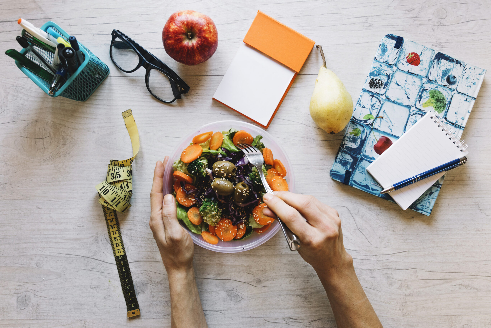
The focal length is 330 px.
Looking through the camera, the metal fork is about 42.9 centimetres away.
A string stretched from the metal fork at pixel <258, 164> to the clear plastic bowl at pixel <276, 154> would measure 6.6 centimetres.
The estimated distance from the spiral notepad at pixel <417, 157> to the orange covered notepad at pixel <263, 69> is 25.7 centimetres.
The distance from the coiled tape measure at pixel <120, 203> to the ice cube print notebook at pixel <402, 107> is 43.2 centimetres.
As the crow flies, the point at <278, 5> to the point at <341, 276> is 39.7 centimetres.
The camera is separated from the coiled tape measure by 47.7 centimetres.
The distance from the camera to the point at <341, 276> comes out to 44.7 centimetres.
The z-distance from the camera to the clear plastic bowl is 48.7 centimetres.
